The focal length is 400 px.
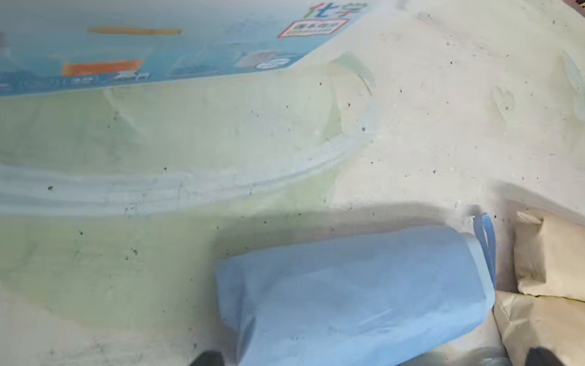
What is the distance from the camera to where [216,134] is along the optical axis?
238 millimetres

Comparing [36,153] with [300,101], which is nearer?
[36,153]

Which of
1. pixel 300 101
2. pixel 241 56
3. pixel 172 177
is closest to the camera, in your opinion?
pixel 241 56

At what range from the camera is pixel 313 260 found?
20.6cm

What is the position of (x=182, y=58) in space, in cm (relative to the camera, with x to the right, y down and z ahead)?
(-4.5, -5.0, 18.1)

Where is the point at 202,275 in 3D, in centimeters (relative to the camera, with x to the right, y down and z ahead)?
(-4.3, 4.4, 22.6)

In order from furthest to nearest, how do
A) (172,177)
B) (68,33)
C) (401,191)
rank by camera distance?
1. (401,191)
2. (172,177)
3. (68,33)

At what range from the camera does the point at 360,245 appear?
0.219 m

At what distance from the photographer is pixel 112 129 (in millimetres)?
218

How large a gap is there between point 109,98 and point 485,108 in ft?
0.981

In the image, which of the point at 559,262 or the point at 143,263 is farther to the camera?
the point at 559,262

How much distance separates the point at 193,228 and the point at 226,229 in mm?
17

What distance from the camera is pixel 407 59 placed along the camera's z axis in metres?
0.311

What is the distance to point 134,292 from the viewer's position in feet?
0.697

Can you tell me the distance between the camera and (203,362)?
0.097m

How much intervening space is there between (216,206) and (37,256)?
75 mm

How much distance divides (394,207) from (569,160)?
266mm

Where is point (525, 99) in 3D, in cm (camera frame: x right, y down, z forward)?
(24.5, -8.2, 37.7)

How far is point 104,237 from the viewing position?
0.211 m

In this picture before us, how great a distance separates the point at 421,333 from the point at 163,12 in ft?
0.653

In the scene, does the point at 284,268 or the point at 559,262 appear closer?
the point at 284,268

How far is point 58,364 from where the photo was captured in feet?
0.651

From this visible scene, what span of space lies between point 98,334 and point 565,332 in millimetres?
316
